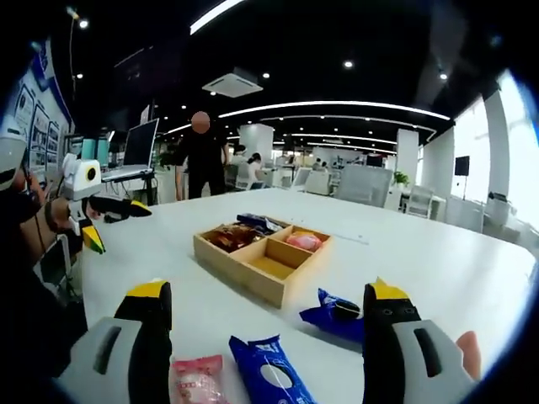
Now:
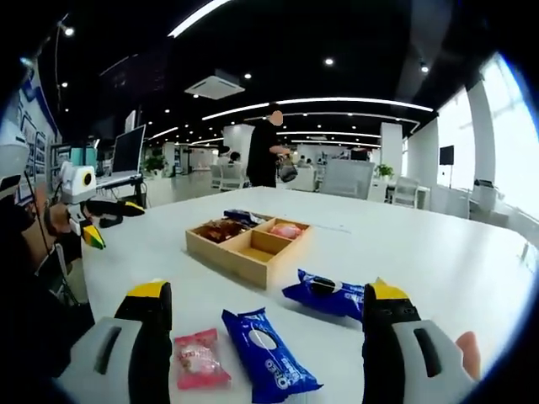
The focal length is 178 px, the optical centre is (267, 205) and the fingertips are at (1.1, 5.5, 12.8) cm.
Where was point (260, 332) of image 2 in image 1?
[275, 367]
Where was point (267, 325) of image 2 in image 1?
[282, 357]
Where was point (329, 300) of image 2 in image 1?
[352, 326]
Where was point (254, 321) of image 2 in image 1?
[268, 353]
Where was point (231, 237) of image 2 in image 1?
[243, 246]
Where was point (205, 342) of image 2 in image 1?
[208, 371]
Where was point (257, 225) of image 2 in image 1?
[273, 233]
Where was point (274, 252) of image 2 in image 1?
[292, 265]
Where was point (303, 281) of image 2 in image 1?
[324, 304]
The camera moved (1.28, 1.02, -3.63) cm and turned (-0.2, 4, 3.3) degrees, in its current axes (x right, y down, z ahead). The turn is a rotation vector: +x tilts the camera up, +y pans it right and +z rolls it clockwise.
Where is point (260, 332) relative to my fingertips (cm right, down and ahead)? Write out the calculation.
Match in image 1: (275, 367)
Lens distortion: too large to triangulate
Depth by eye ≈ 13.4 cm
Right of the camera ≈ -0.7 cm
Down from the camera ≈ 11.8 cm
Offset = (right, down, depth) - fingertips = (-0.7, 11.8, 13.4) - (1.1, 5.5, 12.8) = (-1.8, 6.3, 0.6) cm
Between the fingers? no
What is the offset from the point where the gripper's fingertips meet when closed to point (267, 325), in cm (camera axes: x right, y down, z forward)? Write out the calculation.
Match in image 1: (282, 357)
Lens distortion: too large to triangulate
Depth by eye ≈ 14.8 cm
Right of the camera ≈ 0.0 cm
Down from the camera ≈ 12.0 cm
Offset = (right, down, depth) - fingertips = (0.0, 12.0, 14.8) - (1.1, 5.5, 12.8) = (-1.1, 6.5, 2.0) cm
Between the fingers? no
